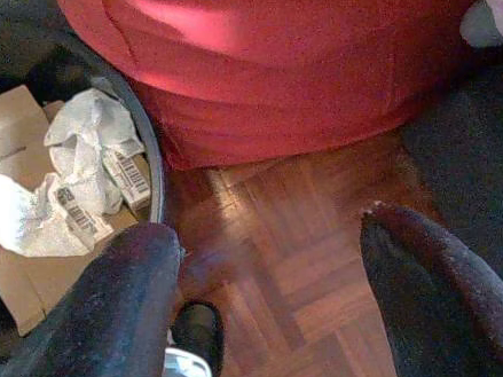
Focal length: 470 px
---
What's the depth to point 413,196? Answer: The camera's distance to point 413,196 comes out to 63.3 cm.
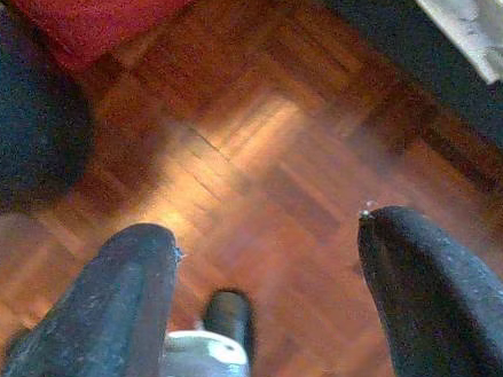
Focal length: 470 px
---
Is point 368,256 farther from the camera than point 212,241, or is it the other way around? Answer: Depth comparison of point 368,256 and point 212,241: the farther is point 212,241.
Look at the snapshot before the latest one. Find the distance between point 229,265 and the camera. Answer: The distance between the lens and point 229,265 is 64.2 cm.
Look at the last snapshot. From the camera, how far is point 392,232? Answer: The range from the camera to point 392,232 is 8.8 cm.
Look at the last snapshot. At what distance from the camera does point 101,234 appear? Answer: In camera coordinates, point 101,234 has a depth of 65.7 cm.
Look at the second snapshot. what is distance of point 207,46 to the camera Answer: The depth at point 207,46 is 64.1 cm.
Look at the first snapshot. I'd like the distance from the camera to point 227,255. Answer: Point 227,255 sits 64.1 cm from the camera.
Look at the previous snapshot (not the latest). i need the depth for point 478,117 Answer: The image puts point 478,117 at a depth of 41.3 cm.
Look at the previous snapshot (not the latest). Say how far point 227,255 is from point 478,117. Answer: The Euclidean distance from point 227,255 to point 478,117 measures 36.7 cm.
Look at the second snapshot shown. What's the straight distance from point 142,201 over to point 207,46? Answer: The estimated distance from point 207,46 to point 142,201 is 23.4 cm.
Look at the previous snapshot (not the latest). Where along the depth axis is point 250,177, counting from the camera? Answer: In camera coordinates, point 250,177 has a depth of 64.0 cm.
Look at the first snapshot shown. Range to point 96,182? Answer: The camera sees point 96,182 at a depth of 47.7 cm.
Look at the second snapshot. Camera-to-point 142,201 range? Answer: Point 142,201 is at a depth of 65.4 cm.
